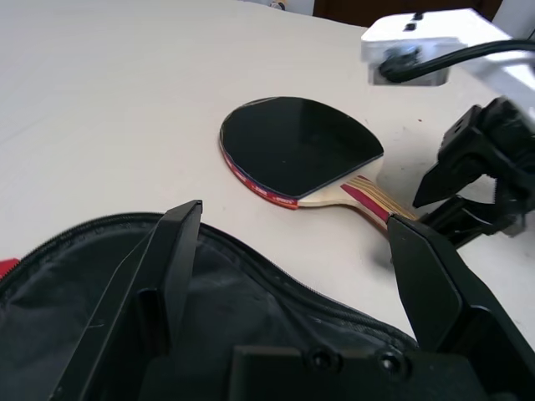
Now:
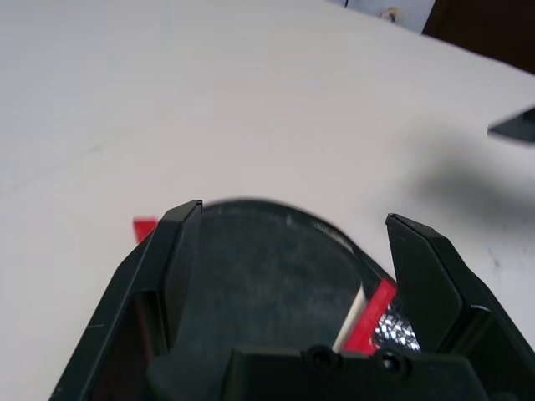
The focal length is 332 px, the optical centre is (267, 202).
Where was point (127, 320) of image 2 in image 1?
on the gripper
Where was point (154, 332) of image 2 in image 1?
on the gripper
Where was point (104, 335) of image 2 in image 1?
on the gripper
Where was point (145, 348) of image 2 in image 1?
on the gripper
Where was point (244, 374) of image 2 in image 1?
on the gripper
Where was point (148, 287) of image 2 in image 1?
on the gripper
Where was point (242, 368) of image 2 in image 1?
on the gripper
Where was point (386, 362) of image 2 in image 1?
on the gripper
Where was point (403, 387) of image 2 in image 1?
on the gripper
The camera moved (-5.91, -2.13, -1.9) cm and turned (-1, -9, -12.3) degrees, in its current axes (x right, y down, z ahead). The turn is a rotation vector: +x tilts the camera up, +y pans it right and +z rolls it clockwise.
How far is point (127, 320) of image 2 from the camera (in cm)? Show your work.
Match in image 1: it moves with the camera, so can't triangulate
Depth by eye ~ 7.2 cm
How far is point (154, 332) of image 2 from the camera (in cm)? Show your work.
Match in image 1: it moves with the camera, so can't triangulate
Depth by eye ~ 8.4 cm
